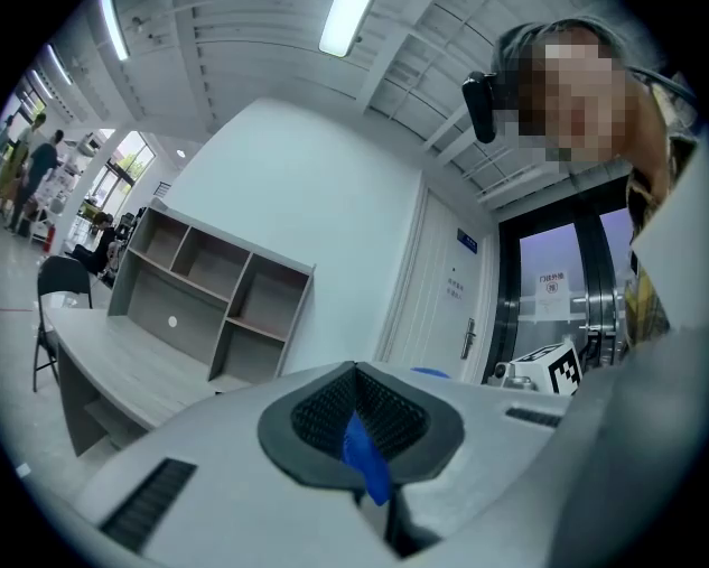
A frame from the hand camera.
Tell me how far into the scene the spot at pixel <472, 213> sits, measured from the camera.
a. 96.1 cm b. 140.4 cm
b.
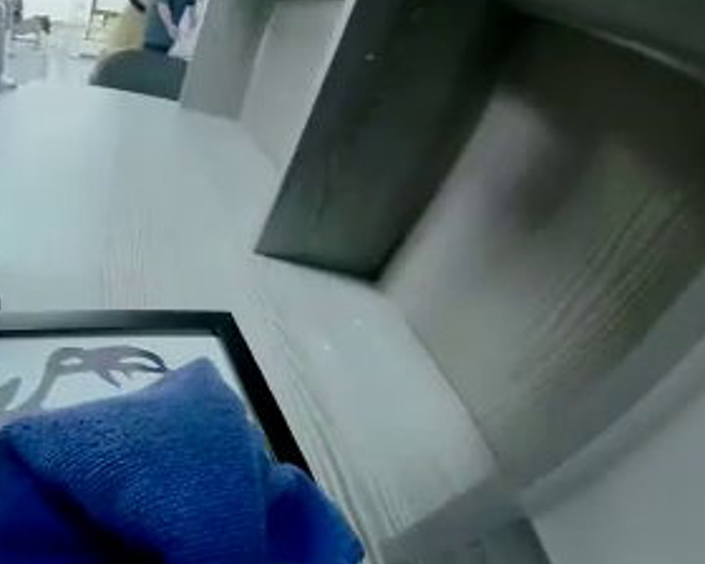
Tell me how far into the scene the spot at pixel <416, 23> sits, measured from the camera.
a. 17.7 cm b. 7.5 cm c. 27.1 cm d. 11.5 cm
c.
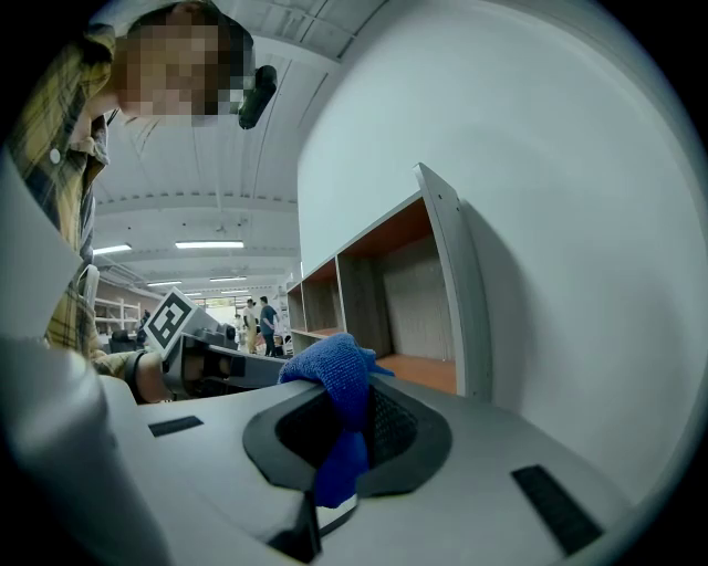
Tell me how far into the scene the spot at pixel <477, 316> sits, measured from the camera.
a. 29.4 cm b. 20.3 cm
b.
